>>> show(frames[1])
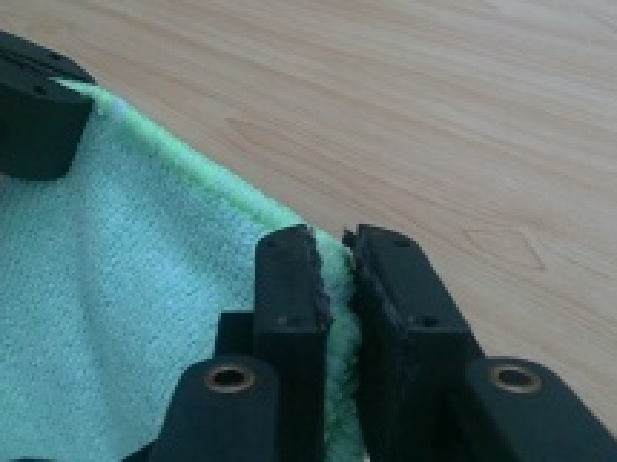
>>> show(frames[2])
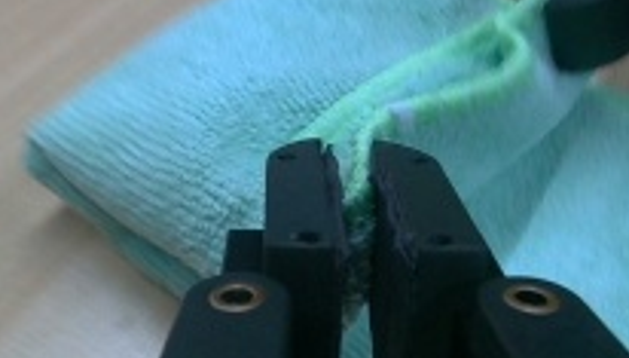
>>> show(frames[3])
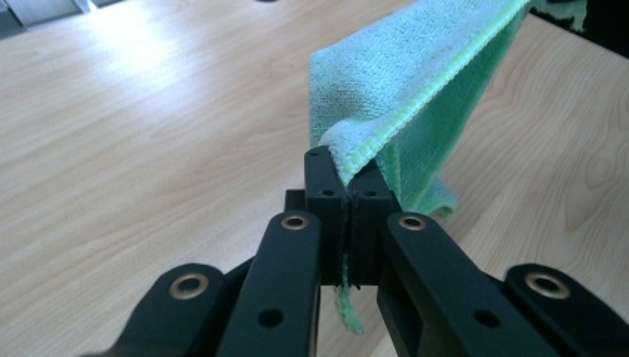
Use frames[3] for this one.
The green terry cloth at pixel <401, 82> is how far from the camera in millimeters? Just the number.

125

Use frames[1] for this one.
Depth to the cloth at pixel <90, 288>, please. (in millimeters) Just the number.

127

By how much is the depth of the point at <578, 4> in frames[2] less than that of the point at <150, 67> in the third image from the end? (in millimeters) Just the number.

198

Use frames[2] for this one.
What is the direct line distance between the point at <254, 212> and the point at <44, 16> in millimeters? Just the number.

126

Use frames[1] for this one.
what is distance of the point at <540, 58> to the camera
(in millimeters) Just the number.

321

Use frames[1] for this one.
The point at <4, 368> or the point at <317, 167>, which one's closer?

point at <4, 368>

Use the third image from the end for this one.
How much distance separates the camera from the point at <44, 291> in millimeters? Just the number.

136

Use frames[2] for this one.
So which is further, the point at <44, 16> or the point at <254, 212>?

point at <44, 16>

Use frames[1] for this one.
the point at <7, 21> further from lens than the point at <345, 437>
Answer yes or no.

Yes

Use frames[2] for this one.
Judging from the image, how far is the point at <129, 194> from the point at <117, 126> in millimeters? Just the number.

16

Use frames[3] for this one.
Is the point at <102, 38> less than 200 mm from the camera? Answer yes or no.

No

